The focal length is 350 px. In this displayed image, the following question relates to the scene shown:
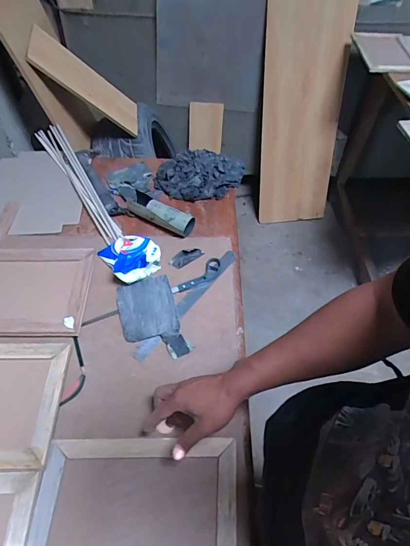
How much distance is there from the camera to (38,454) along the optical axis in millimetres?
546

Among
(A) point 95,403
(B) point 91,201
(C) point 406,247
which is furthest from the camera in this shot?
(C) point 406,247

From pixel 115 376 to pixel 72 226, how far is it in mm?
402

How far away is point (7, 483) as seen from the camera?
1.718 feet

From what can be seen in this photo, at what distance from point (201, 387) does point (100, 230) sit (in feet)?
1.619

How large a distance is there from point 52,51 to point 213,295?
2.750 ft

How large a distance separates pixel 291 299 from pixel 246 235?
407 mm

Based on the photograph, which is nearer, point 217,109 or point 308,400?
point 308,400

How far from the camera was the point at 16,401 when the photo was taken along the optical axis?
0.601 meters

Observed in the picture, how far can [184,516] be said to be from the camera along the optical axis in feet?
1.709

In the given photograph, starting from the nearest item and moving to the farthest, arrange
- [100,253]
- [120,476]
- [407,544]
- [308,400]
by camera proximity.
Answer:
[407,544] → [308,400] → [120,476] → [100,253]

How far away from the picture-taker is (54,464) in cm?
55.1

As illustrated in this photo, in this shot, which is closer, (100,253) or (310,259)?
(100,253)

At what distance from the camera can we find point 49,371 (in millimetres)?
611

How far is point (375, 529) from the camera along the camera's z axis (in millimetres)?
256

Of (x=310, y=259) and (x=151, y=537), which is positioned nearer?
(x=151, y=537)

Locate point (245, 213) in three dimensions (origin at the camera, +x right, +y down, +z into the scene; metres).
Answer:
(0.217, -0.320, 1.900)

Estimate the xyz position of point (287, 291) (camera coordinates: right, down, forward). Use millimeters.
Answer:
(389, 86, 1660)

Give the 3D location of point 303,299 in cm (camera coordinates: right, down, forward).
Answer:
(45.5, 12.5, 163.3)

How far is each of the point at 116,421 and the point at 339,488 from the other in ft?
1.326

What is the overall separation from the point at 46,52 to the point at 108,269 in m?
0.672

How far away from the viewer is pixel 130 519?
51.9 cm

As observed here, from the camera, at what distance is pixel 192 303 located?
749 millimetres
